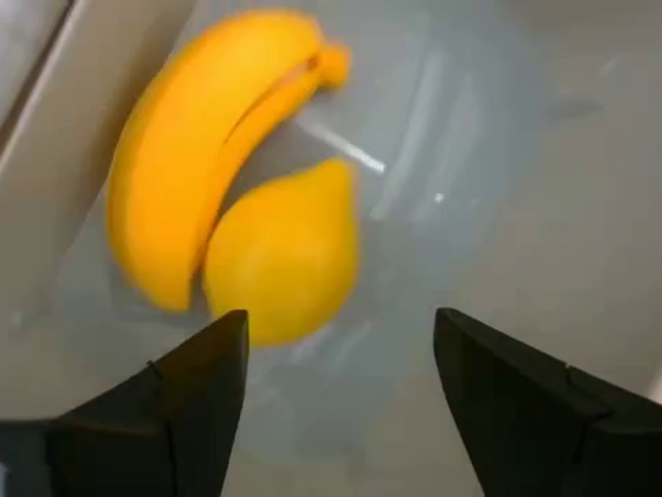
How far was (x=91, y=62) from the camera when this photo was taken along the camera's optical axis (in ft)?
0.336

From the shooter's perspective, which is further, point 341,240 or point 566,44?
point 566,44

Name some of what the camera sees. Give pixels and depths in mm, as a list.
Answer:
- yellow lemon (284,257): 114 mm
- curved yellow banana (199,152): 111 mm

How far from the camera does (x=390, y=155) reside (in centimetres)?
15.2

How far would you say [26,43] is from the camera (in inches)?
4.45

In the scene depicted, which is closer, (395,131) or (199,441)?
(199,441)

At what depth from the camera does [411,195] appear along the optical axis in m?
0.155

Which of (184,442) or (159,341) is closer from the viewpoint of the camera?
(184,442)

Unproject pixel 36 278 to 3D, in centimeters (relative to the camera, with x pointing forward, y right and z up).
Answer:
(12.1, -8.5, -0.9)

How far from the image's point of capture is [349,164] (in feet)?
0.491

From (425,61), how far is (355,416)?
0.412 feet

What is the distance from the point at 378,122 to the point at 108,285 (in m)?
0.103

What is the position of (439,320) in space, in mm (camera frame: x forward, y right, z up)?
(102, 24, -16)

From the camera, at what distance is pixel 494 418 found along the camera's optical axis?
3.14 inches

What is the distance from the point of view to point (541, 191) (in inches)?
6.50

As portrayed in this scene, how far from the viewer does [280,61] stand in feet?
0.384

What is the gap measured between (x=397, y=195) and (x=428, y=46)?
50mm

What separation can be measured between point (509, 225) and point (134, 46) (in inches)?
5.31
